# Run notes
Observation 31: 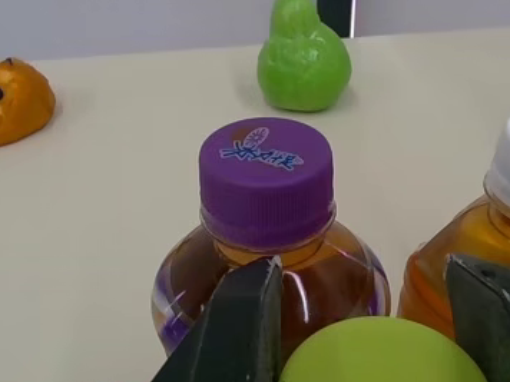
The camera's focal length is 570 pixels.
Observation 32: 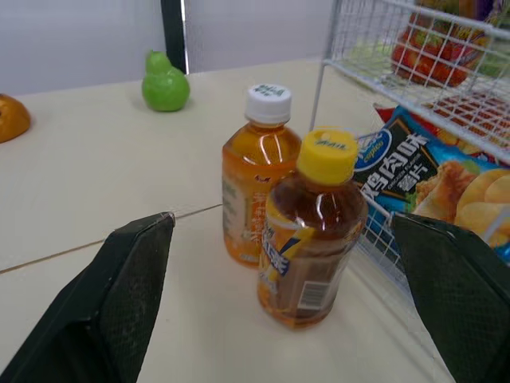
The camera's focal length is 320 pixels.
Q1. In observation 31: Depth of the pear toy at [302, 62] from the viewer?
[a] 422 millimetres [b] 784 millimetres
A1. [a] 422 millimetres

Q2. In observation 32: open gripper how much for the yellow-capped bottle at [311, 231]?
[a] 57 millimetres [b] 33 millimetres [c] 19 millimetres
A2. [a] 57 millimetres

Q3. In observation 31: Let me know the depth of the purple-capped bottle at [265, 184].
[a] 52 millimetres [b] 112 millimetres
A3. [b] 112 millimetres

